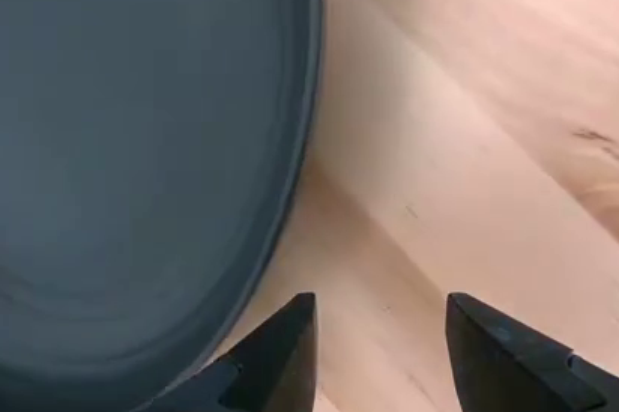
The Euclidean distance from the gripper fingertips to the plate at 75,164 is 5.1 inches.
